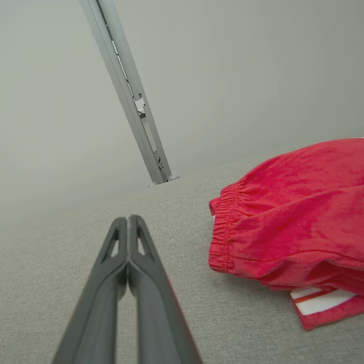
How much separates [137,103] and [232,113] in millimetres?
246

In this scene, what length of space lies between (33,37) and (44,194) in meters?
0.446

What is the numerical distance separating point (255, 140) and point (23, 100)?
25.04 inches

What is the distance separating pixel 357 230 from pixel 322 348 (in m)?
0.085

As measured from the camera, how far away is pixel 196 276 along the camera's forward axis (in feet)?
0.836

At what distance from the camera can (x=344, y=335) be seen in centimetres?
19.1

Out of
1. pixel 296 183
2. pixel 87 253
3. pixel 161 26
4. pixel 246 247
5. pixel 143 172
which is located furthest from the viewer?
pixel 143 172

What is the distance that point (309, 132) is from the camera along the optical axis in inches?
28.57

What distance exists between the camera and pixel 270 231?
21.3 centimetres

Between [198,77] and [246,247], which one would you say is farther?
[198,77]

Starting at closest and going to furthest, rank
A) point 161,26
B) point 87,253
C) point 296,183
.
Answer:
1. point 296,183
2. point 87,253
3. point 161,26

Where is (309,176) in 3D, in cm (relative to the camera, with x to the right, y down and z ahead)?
(11.4, -0.5, 25.8)

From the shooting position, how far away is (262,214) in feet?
0.709

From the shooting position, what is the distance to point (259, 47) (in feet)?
2.004

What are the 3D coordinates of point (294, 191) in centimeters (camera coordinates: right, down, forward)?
(10.0, 0.9, 25.3)

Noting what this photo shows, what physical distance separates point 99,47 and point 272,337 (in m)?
0.627

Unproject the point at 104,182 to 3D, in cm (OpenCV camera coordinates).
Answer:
(-23.8, 0.3, 73.5)

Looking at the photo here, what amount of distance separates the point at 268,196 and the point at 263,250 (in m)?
0.063

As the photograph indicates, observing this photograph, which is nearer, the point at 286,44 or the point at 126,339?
the point at 126,339

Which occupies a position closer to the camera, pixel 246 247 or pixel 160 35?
pixel 246 247

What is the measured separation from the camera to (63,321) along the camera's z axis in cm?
24.4

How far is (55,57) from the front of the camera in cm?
55.6

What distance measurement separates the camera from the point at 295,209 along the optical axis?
0.218 metres
